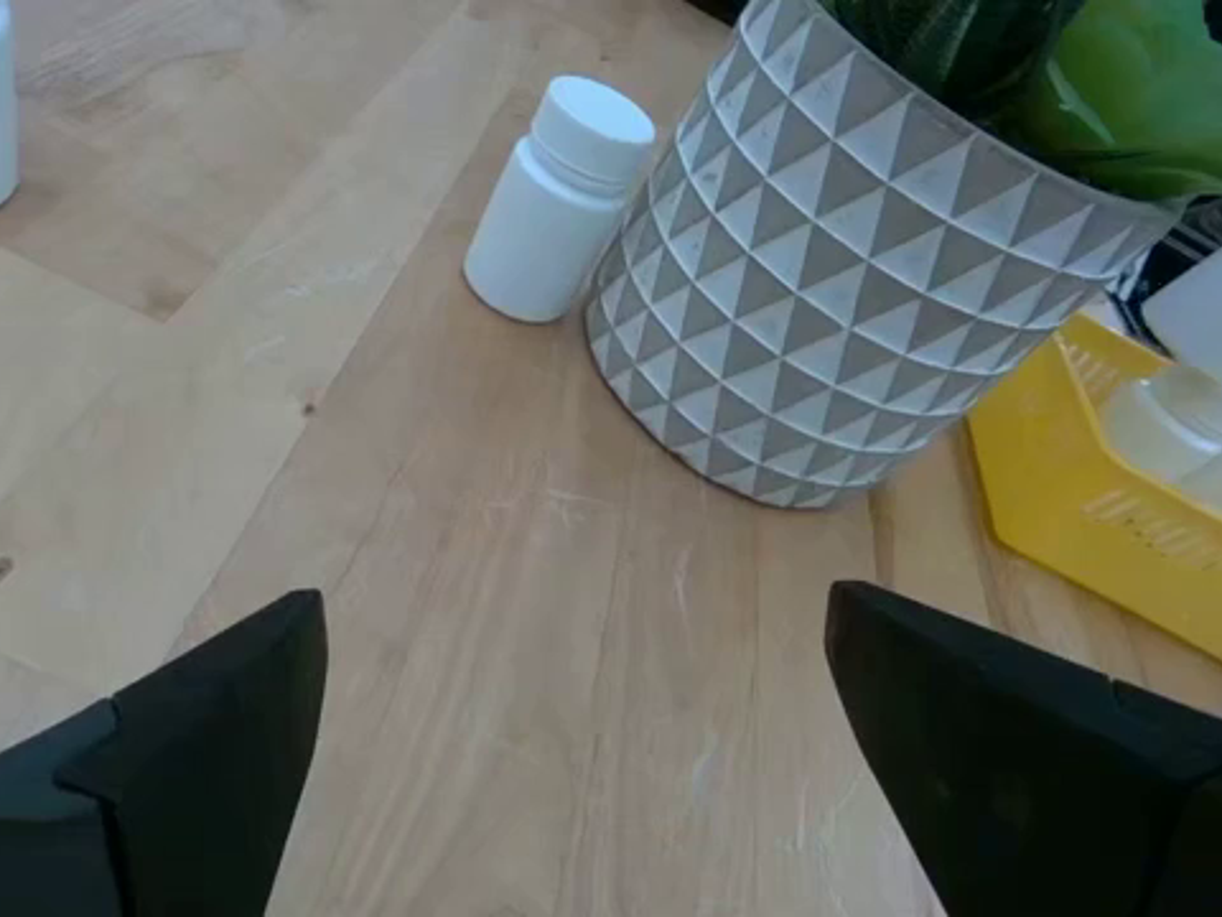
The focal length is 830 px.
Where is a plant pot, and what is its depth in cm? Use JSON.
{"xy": [846, 284], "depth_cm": 21.3}
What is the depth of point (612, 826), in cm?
18.3
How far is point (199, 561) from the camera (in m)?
0.184
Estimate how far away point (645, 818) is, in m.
0.187
